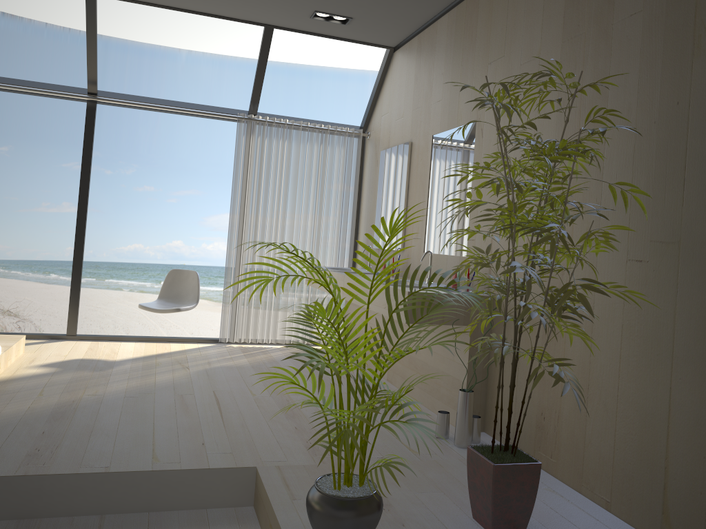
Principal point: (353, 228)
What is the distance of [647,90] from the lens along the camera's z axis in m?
2.49

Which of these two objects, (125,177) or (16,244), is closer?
(16,244)

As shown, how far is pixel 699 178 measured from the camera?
2.21 m

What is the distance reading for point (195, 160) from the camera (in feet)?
50.6

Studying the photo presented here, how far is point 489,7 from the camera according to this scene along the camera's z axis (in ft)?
12.5

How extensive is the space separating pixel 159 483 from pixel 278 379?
71.8 inches

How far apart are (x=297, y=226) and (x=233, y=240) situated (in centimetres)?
60

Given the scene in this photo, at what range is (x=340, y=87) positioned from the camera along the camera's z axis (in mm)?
15940

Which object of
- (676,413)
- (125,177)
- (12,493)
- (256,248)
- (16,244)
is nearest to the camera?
(676,413)

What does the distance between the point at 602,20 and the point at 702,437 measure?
1.80m

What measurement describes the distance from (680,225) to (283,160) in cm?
387

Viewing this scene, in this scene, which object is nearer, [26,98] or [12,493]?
[12,493]

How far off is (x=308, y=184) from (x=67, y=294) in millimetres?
10994

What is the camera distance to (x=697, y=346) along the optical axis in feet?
7.09

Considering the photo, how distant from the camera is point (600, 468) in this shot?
2569 millimetres

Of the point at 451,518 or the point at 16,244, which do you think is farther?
the point at 16,244

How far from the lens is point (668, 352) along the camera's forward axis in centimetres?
228

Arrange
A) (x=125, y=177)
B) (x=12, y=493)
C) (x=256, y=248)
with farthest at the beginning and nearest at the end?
1. (x=125, y=177)
2. (x=256, y=248)
3. (x=12, y=493)

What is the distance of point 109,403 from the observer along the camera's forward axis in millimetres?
3449

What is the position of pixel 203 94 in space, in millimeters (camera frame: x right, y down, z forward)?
(-3804, -3382, 15482)

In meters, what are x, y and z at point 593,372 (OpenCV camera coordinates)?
(1.05, 0.63, 2.66)

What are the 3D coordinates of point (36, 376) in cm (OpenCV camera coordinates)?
(-204, 96, 392)

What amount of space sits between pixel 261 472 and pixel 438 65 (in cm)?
308
